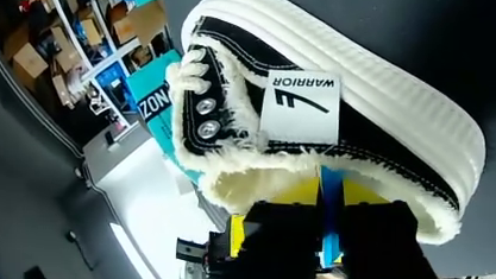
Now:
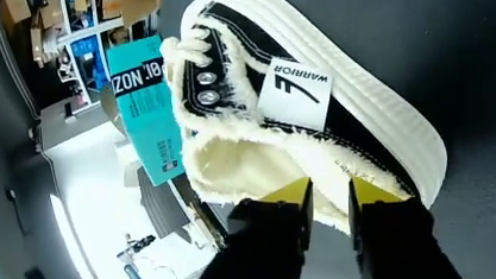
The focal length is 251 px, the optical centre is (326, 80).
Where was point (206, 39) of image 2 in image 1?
[202, 60]
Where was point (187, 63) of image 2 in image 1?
[185, 93]
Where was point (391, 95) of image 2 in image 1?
[412, 82]
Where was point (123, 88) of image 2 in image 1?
[150, 111]
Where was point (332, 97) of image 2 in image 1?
[342, 102]
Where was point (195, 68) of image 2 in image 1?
[194, 96]
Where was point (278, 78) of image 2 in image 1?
[279, 93]
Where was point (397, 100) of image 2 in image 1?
[420, 87]
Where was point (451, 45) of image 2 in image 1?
[471, 15]
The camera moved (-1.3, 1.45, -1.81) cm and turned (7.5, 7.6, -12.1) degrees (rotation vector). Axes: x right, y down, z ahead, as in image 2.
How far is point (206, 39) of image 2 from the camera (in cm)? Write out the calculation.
Match in image 1: (202, 60)
Lens distortion: too large to triangulate
Depth ~ 15.6 cm
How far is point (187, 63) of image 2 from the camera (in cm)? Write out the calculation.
Match in image 1: (185, 93)
Lens distortion: too large to triangulate
Depth ~ 13.4 cm
